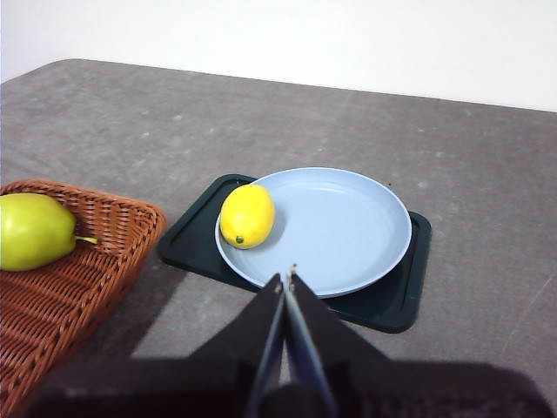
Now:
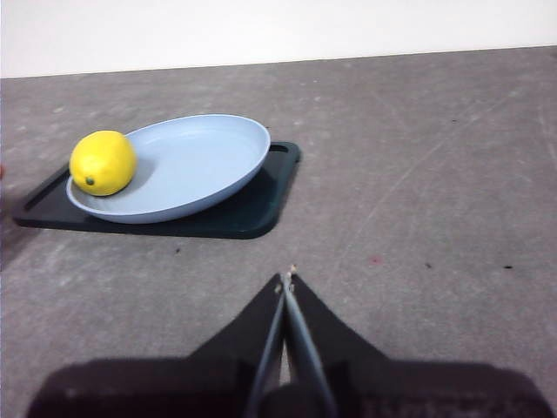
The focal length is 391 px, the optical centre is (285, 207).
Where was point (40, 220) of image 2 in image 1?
[186, 264]
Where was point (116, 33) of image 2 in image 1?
[233, 40]
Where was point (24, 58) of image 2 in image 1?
[139, 47]
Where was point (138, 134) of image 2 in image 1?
[270, 179]
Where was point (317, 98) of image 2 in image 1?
[439, 154]
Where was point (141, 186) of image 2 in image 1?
[277, 242]
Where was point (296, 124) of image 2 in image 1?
[420, 186]
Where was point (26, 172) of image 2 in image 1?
[160, 195]
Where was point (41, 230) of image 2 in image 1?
[186, 273]
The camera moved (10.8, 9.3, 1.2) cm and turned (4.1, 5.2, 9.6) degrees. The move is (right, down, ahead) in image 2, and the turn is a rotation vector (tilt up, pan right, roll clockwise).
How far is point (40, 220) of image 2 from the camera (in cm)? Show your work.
Same point in image 1: (186, 264)
Lens distortion: small
With the camera's turn undone = (186, 264) rotated by (-4.1, -5.2, -9.6) degrees = (160, 314)
Shift in x = 160 - 40 = 120 px
Pixels from centre = 160 - 285 = -125 px
Depth = (focal length × move right - pixels from centre × move ahead) / shift = (391 × 10.8 - (-125) × 1.2) / 120 = (4222.8 - (-150)) / 120 = 4372.8 / 120 = 36.4 cm
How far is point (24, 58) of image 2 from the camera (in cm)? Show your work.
Same point in image 1: (139, 47)
Lens distortion: small
With the camera's turn undone = (139, 47) rotated by (-4.1, -5.2, -9.6) degrees = (78, 102)
Shift in x = 78 - 24 = 54 px
Pixels from centre = 78 - 285 = -207 px
Depth = (focal length × move right - pixels from centre × move ahead) / shift = (391 × 10.8 - (-207) × 1.2) / 54 = (4222.8 - (-248.4)) / 54 = 4471.2 / 54 = 82.8 cm
